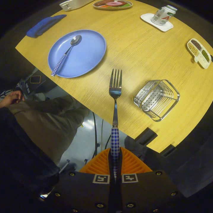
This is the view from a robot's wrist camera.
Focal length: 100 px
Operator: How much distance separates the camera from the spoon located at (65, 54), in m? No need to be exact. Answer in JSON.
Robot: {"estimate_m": 0.25}
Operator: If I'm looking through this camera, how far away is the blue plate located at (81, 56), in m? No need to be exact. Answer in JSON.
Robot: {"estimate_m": 0.27}
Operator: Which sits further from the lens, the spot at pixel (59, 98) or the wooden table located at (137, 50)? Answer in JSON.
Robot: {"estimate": "spot at pixel (59, 98)"}
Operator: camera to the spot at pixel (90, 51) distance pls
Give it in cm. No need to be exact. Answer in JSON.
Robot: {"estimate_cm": 26}
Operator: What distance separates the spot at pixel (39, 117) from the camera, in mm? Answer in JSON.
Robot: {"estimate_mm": 279}
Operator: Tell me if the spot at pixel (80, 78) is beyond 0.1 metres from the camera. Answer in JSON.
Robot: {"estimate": true}
